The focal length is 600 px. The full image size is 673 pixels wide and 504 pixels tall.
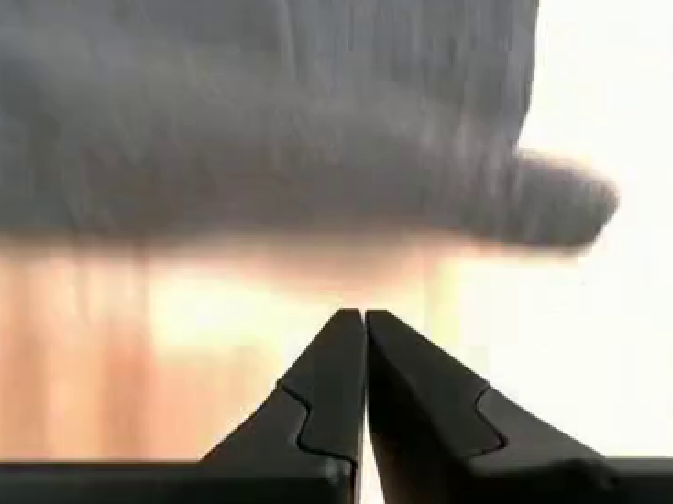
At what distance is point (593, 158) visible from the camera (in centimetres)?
21.1

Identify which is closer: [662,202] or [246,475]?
[246,475]

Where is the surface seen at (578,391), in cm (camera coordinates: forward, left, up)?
(18.8, -7.5, -4.3)

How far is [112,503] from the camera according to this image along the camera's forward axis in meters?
0.034

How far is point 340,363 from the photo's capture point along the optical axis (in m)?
0.080

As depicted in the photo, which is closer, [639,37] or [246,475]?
[246,475]

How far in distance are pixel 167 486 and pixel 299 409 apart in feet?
0.112

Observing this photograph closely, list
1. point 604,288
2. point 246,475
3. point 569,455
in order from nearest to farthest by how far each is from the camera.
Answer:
1. point 246,475
2. point 569,455
3. point 604,288

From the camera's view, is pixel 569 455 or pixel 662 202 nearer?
pixel 569 455

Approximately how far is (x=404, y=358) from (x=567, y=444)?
2.6cm

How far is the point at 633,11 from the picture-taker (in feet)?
0.781

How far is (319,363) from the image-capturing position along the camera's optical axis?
0.080 metres

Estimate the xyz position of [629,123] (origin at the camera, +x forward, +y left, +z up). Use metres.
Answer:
(0.223, -0.109, 0.048)

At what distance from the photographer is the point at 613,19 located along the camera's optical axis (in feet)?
0.760

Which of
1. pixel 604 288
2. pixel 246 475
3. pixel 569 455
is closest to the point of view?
pixel 246 475

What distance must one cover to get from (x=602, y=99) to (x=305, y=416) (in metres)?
0.199

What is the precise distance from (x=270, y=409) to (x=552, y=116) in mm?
175

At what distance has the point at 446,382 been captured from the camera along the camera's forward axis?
0.248ft

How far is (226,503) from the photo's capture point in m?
0.034

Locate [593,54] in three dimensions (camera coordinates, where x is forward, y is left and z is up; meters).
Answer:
(0.223, -0.096, 0.074)

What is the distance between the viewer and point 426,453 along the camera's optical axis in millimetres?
69

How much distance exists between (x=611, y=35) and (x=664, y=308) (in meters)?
0.105
